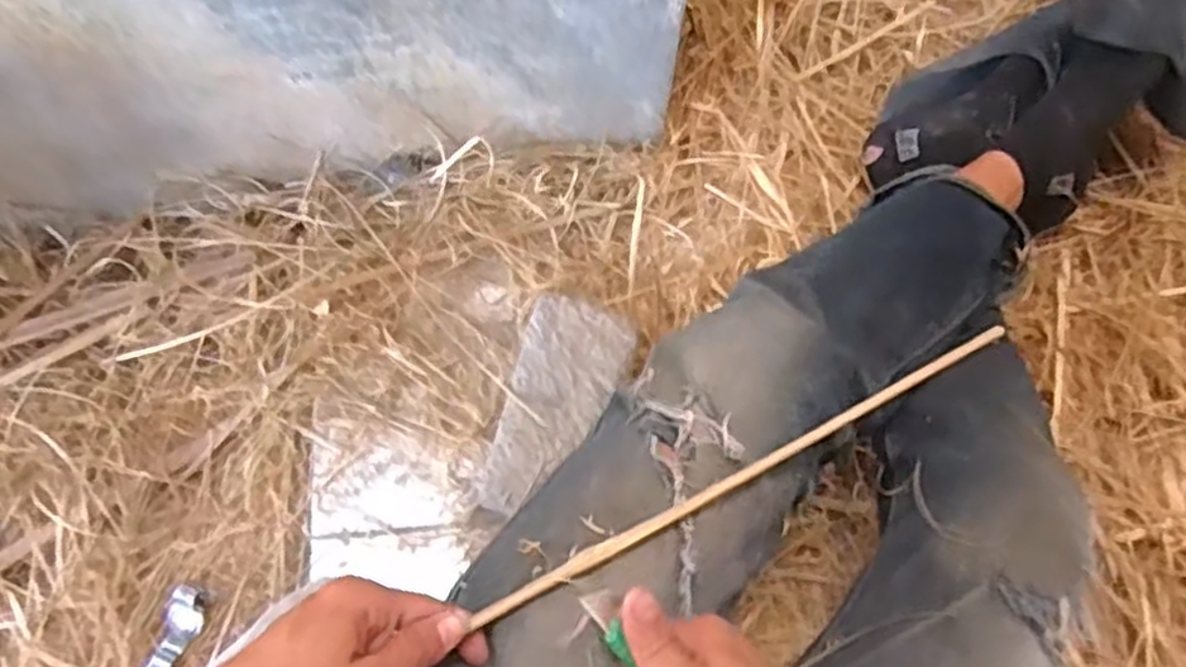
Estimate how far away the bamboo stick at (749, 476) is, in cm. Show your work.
Edges: (465, 626), (1001, 335)
True size ~ 35.0 cm
Size in the image = sqrt((1001 - 465)**2 + (626 - 335)**2) = 610 px
Focal length ~ 900 px
Distance from the camera = focal length * true size / size in the image = 900 * 35.0 / 610 = 51.6 cm
